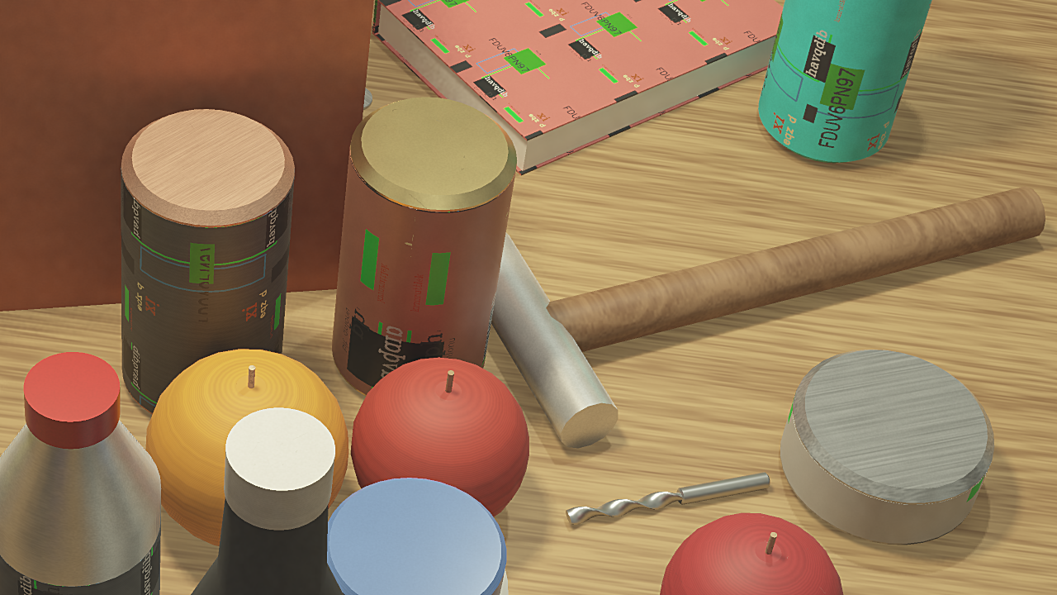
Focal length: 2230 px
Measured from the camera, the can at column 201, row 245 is 33.1 inches away.
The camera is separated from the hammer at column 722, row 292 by 38.7 inches.
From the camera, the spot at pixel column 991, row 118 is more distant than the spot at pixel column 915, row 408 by 7.9 inches.
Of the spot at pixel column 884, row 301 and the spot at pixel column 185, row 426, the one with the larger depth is the spot at pixel column 884, row 301.
